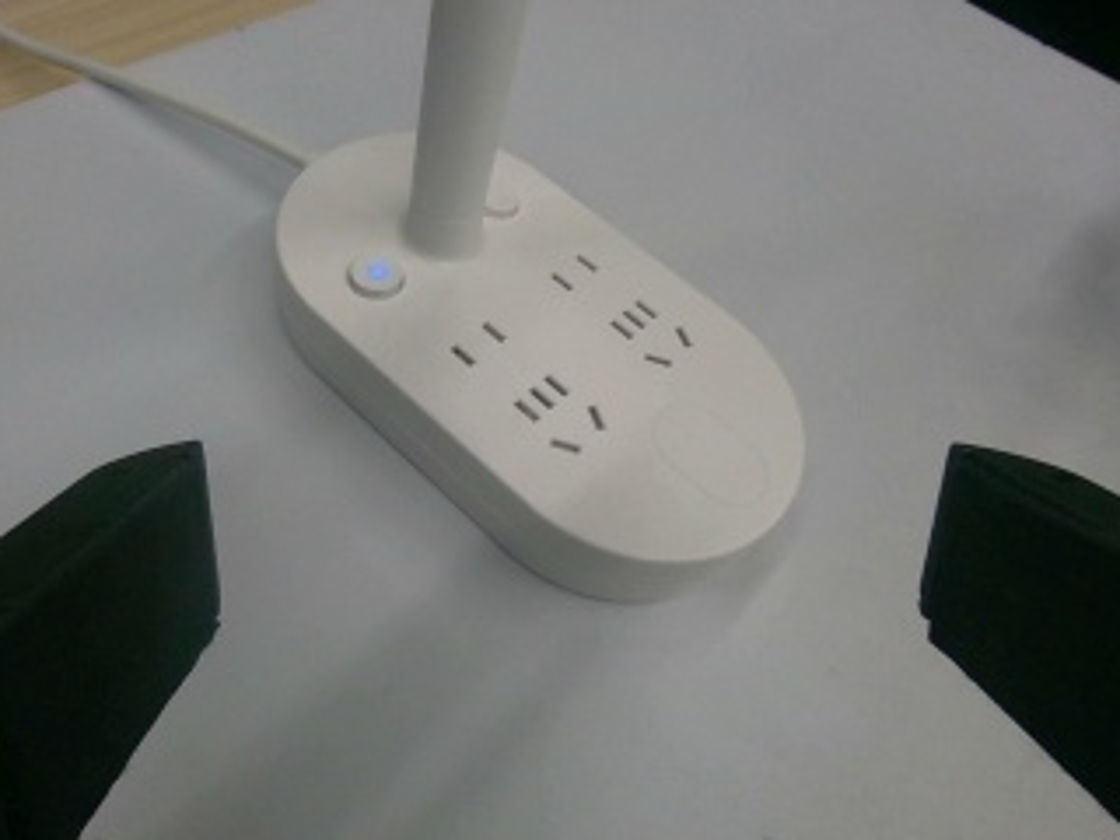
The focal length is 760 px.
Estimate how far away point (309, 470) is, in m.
0.22
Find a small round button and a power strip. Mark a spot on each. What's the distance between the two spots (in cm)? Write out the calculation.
Small round button: pixel (376, 271), depth: about 22.0 cm
Power strip: pixel (554, 376), depth: about 21.4 cm
Difference in the image plane: about 6.0 cm
Depth difference = 22.0 - 21.4 = 0.6 cm
Straight-line distance = sqrt(difference in the image plane^2 + depth difference^2) = sqrt(6.0^2 + 0.6^2) = 6.0 cm
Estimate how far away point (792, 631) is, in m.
0.22
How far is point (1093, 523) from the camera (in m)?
0.07
